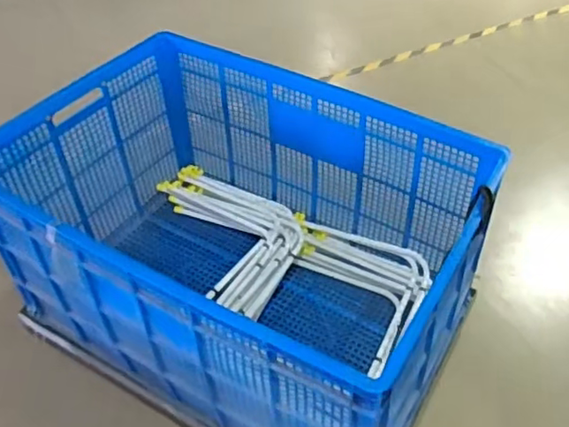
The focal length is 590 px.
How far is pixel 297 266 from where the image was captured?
183.9 cm

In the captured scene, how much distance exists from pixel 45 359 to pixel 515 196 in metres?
1.853

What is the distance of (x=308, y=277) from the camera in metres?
1.810

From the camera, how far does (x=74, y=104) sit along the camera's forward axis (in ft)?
5.189

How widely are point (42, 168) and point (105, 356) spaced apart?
502 millimetres

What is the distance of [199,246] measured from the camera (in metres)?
1.891

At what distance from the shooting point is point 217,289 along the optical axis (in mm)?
1695

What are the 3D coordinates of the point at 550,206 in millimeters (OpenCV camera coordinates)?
(1105, -28, 2368)

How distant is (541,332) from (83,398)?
1365 mm

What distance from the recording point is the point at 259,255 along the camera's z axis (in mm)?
1746

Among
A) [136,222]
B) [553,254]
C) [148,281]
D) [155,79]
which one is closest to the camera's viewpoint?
[148,281]

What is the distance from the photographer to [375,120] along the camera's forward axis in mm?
1508

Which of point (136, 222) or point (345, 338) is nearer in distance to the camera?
point (345, 338)

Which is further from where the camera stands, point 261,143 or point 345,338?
point 261,143

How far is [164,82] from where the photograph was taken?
1.833 meters

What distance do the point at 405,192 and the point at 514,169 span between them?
109.3 centimetres

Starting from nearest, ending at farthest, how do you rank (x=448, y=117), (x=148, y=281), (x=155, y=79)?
(x=148, y=281), (x=155, y=79), (x=448, y=117)

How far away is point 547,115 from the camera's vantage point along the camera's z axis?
249.3 cm

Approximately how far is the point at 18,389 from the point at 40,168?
588mm

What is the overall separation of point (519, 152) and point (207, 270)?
1.462 metres

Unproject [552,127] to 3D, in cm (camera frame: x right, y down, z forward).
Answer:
(114.7, -36.7, 241.1)

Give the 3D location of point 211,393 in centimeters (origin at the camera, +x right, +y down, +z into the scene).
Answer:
(-14.7, 37.4, 132.1)
